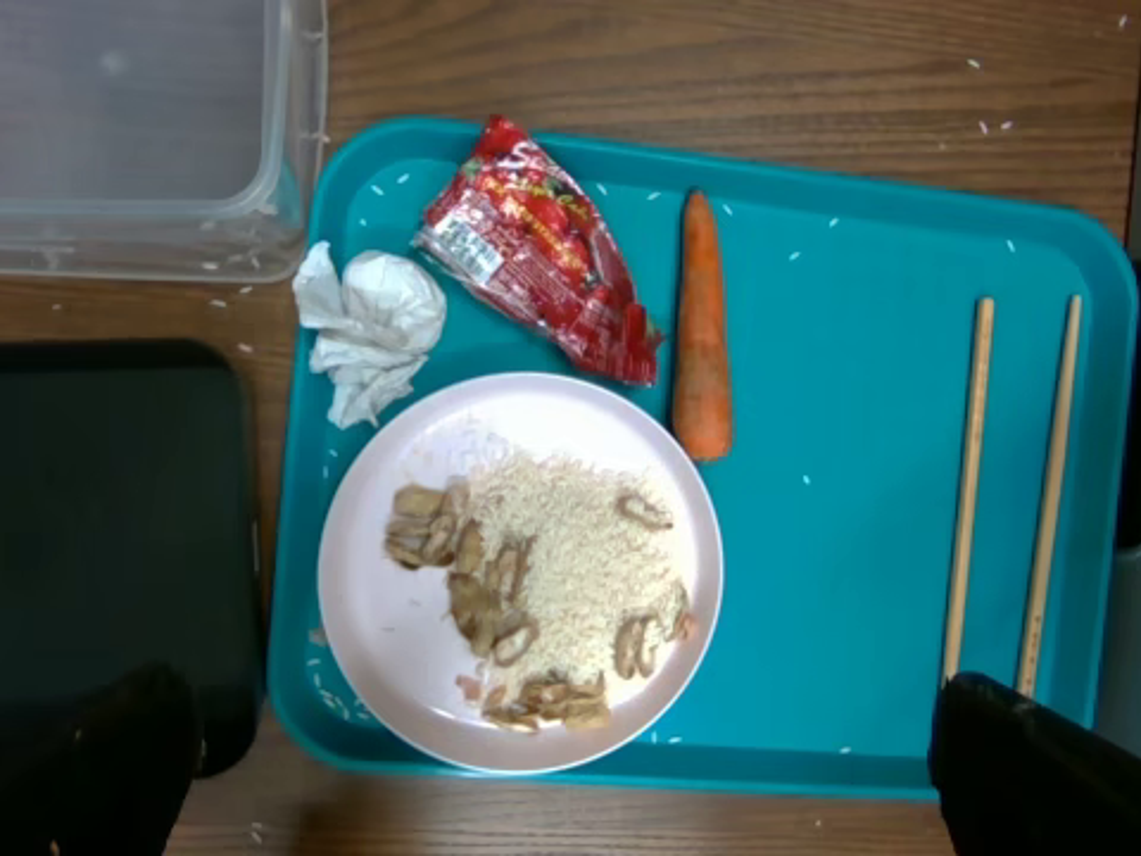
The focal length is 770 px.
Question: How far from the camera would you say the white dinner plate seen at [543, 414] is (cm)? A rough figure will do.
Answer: 36

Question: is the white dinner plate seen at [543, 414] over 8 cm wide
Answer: Yes.

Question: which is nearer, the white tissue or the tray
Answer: white tissue

